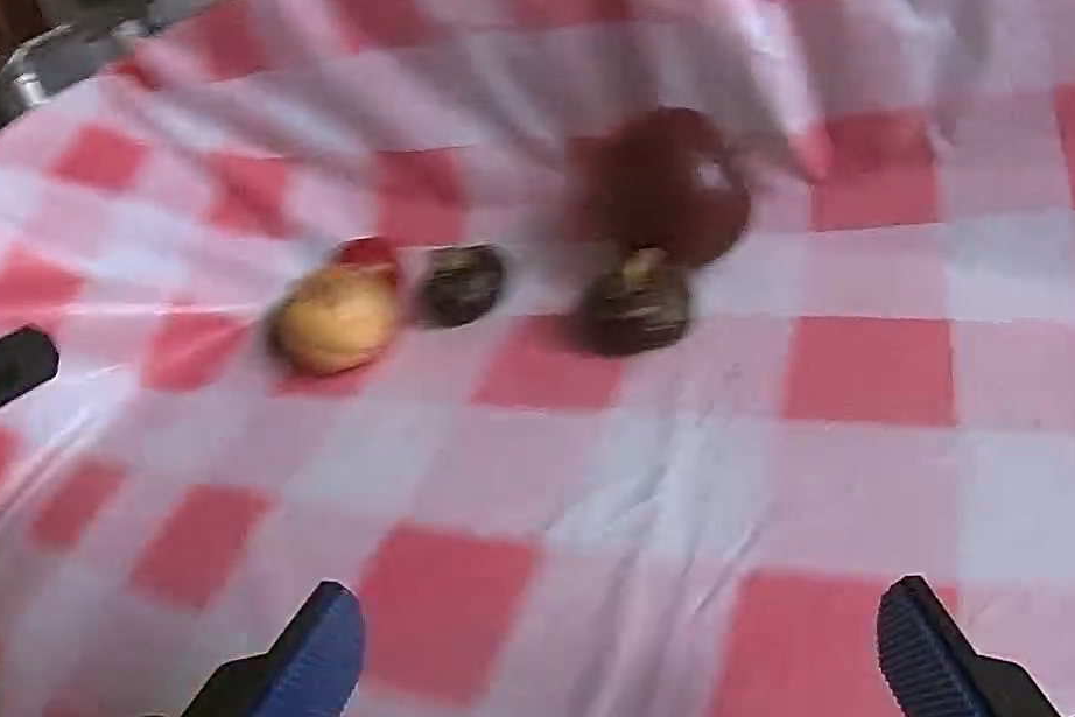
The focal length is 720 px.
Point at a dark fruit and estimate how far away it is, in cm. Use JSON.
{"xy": [668, 185], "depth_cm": 26.0}
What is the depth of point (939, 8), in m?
0.227
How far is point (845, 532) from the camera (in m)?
0.184
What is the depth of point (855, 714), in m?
0.145
